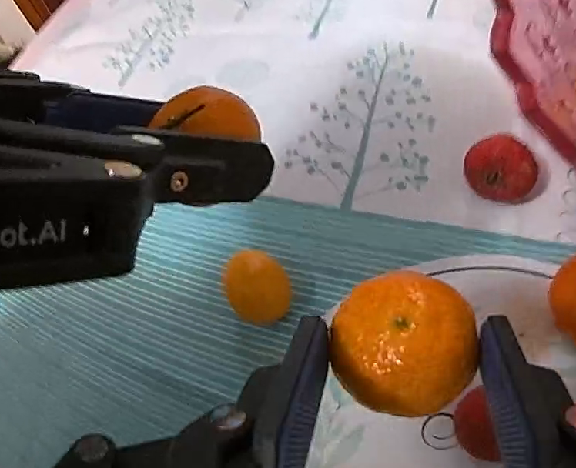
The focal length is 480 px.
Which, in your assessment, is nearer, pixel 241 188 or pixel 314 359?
pixel 314 359

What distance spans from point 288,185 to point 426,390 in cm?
17.6

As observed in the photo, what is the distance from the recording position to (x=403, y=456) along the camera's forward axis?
7.16 inches

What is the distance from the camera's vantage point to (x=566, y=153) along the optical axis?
0.147m

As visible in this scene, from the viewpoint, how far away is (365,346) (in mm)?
109

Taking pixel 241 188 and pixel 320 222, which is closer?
pixel 241 188

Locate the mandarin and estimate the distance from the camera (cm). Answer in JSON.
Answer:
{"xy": [403, 342], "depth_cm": 10.4}

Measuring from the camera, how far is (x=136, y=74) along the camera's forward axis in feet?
1.210

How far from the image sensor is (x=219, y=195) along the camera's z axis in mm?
130

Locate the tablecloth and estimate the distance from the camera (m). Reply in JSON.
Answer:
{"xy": [262, 22], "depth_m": 0.349}

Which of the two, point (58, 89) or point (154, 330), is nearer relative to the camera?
point (58, 89)

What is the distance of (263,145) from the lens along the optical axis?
137mm

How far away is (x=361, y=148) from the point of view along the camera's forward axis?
260 mm

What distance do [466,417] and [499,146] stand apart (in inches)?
4.86

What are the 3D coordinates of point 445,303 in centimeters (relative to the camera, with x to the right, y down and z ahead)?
(3.7, 1.7, 10.6)

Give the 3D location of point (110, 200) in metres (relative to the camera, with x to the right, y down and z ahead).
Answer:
(-0.029, -0.005, 0.073)

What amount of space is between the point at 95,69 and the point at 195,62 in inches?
4.87

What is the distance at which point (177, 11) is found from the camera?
40.2 centimetres

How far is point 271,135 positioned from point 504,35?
0.498ft
